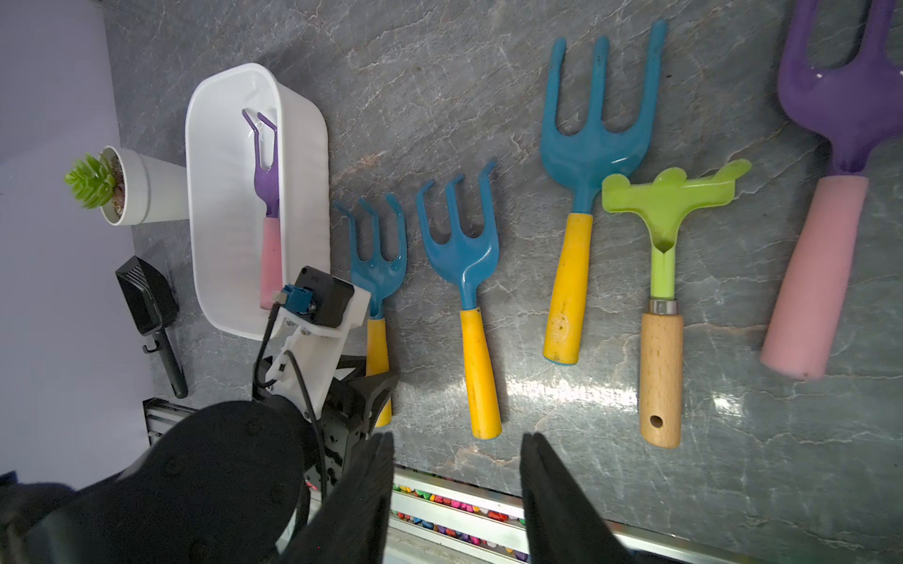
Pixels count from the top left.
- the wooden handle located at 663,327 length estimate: 3 inches
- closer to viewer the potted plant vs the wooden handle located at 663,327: the wooden handle
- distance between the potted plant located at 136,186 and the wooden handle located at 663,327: 22 inches
